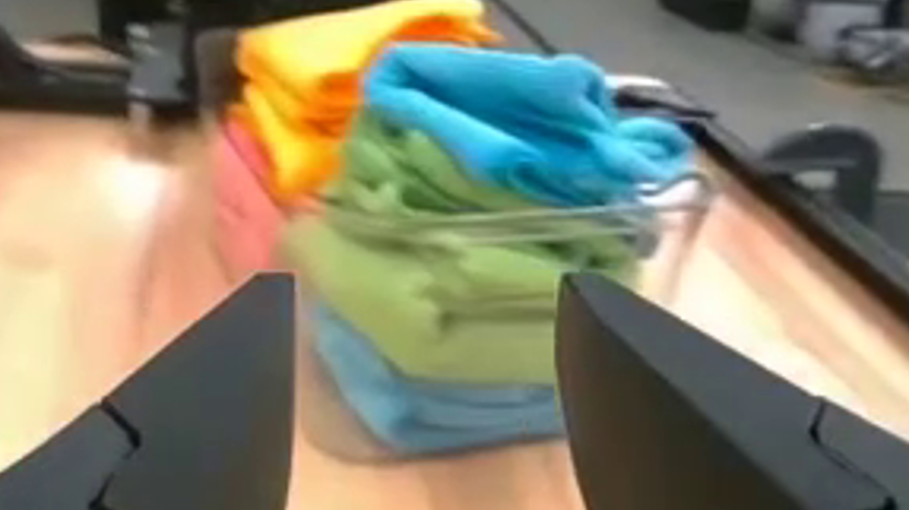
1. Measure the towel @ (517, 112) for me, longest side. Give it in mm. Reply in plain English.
Judging from the image, the towel @ (517, 112) is about 129 mm long.
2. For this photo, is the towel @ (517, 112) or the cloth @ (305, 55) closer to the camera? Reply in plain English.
Between the towel @ (517, 112) and the cloth @ (305, 55), the one more in the foreground is the towel.
